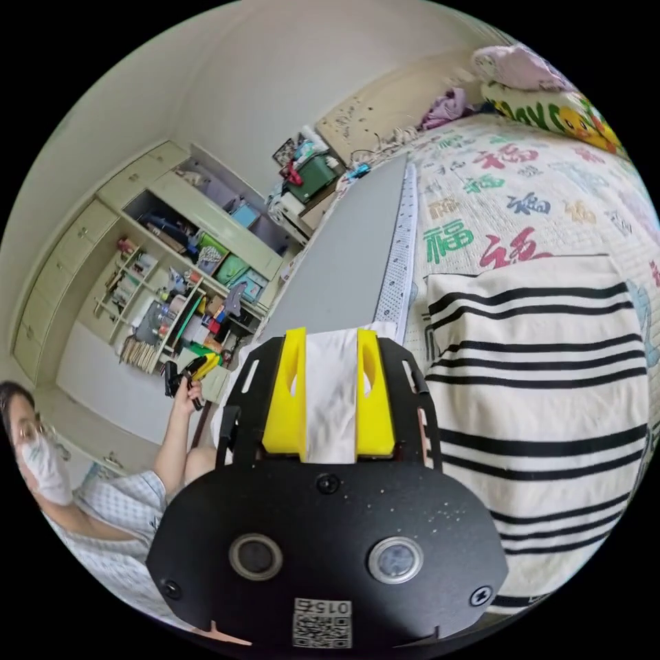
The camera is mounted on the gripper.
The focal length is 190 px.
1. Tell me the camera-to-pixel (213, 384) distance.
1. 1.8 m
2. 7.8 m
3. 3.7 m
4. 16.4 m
1
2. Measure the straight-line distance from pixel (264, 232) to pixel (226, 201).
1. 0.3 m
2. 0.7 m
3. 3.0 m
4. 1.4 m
2
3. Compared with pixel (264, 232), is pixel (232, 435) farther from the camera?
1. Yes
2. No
2
